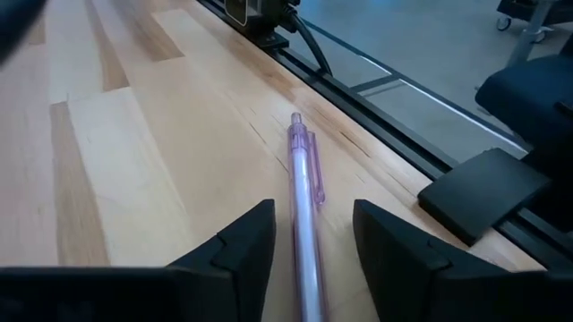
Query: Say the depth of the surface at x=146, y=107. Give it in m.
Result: Approx. 0.135 m
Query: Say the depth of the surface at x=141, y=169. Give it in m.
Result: Approx. 0.108 m
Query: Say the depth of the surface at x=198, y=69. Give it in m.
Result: Approx. 0.160 m
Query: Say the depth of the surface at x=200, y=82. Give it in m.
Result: Approx. 0.151 m
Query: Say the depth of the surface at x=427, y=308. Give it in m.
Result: Approx. 0.056 m
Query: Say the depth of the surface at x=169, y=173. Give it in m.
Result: Approx. 0.108 m
